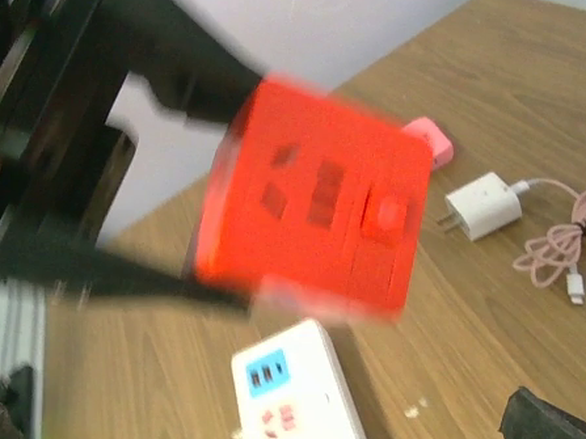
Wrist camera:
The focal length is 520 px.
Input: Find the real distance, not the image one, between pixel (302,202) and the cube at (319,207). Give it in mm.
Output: 5 millimetres
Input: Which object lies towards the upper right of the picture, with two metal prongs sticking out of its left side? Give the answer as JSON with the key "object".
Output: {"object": "white plug-in charger"}
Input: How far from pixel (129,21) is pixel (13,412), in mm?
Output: 497 millimetres
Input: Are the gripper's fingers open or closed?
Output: Open, with the fingers apart
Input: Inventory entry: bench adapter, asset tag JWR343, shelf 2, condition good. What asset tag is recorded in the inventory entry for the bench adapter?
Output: JWR343
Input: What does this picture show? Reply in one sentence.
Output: A black gripper has a blurry red block at its fingertips above a wooden surface, where a white block with a blue patch, a small pink object, and a white plug-in charger with a pink cable are lying.
